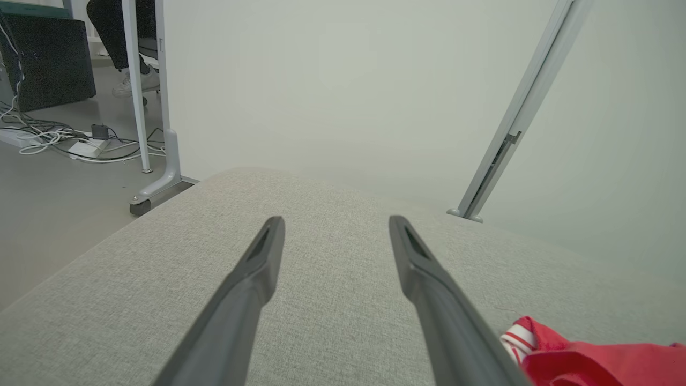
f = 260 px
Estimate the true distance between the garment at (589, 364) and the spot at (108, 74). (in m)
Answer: ~3.358 metres.
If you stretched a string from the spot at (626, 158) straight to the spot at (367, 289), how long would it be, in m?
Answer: ~0.840 metres.
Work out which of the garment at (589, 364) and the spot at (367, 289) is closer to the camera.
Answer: The garment at (589, 364).
